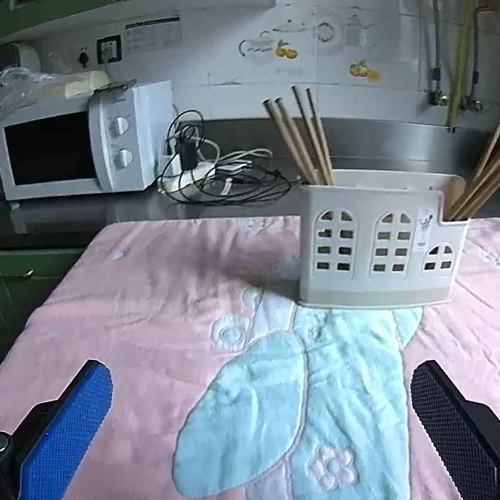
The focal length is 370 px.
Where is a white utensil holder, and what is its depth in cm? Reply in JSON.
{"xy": [379, 245], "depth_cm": 37.5}
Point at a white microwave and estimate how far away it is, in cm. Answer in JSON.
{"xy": [102, 142], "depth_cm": 74.1}
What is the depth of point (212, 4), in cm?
85.9
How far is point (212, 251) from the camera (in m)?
0.541
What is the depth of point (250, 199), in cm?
77.8
